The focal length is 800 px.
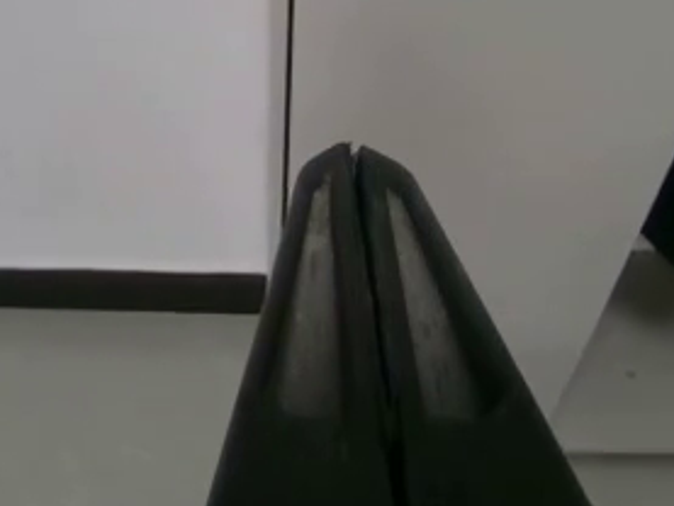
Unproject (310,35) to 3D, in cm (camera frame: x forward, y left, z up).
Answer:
(38.5, 1.4, 10.7)

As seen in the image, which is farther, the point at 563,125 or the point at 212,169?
the point at 212,169

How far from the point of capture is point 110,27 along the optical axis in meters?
0.67

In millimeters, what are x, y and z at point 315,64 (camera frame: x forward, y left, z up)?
(397, 12, 95)

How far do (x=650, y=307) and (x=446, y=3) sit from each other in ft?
1.80

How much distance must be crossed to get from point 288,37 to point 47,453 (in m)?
0.59

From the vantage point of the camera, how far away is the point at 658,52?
41.4cm

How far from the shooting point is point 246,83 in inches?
28.30

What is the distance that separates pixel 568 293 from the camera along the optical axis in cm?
55.6

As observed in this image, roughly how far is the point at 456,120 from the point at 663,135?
0.12 m

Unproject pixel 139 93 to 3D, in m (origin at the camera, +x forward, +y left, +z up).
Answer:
(0.722, 0.183, 0.148)

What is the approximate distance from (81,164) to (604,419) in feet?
1.80

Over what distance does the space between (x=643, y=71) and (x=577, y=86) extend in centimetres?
3.4

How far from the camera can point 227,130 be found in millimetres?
758

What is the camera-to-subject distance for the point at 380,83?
1.349 ft

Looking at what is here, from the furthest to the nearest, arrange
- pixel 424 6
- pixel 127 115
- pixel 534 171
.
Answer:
pixel 127 115
pixel 534 171
pixel 424 6

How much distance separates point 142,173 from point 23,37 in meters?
0.18

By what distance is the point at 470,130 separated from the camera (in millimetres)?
440

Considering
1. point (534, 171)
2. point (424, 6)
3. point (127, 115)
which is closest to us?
point (424, 6)

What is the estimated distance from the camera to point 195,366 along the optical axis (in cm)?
88.6

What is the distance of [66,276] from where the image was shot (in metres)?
0.88

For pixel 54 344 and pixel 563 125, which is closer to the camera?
pixel 563 125

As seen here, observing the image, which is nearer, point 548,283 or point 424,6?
point 424,6
